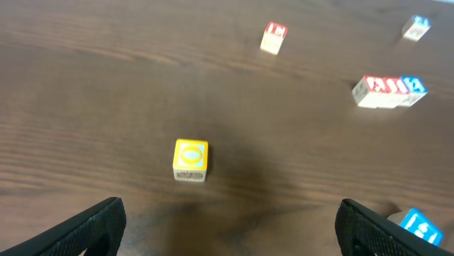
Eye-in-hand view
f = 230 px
how much further forward from the fingertips to the red-faced cube @ [379, 92]
Roughly is fine. -> 22 cm
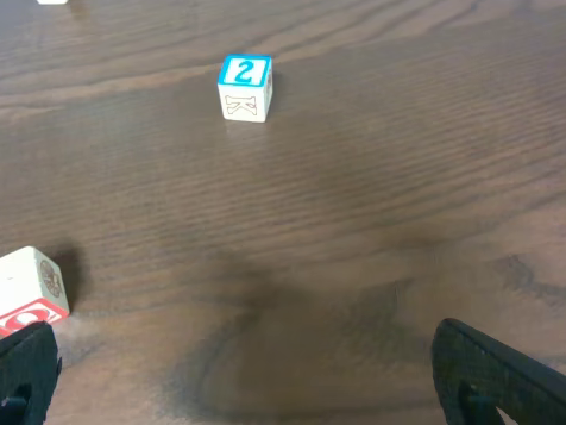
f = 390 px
how much further forward from the fingertips to the block @ [21, 299]
Roughly is fine. -> 7 cm
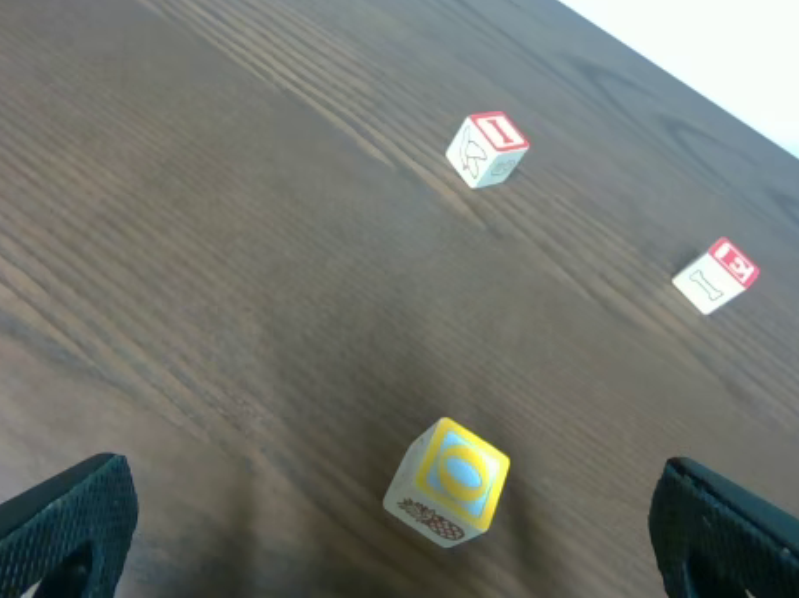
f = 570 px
how much further forward from the fingertips to the block @ [448, 482]
Roughly is fine. -> 7 cm
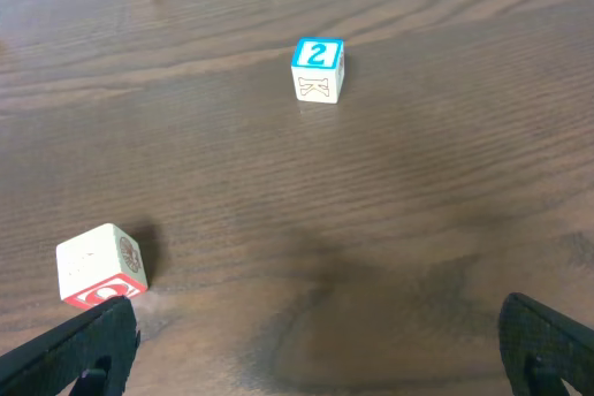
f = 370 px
how much further forward from the fingertips to the block @ [101, 274]
Roughly is fine. -> 7 cm
